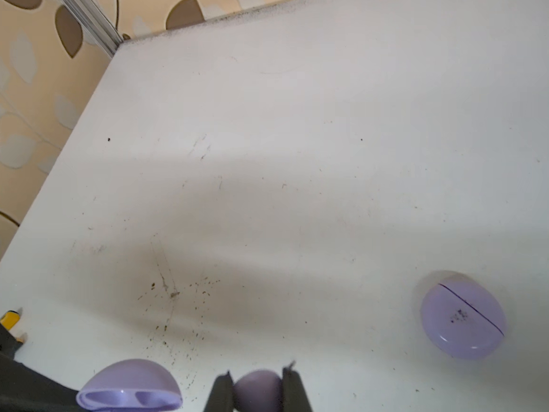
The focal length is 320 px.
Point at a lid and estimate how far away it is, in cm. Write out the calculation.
Location: (135, 386)
Opposite edges: (84, 385), (177, 384)
Size in the image = sqrt((177 - 84)**2 + (385 - 384)**2) = 93 px
Real size ~ 4.3 cm
Distance = focal length * real size / size in the image = 320 * 4.3 / 93 = 14.8 cm
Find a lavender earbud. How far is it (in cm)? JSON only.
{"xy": [258, 388], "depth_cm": 9.0}
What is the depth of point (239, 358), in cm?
28.3
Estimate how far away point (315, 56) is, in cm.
41.7
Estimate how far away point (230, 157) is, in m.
0.396
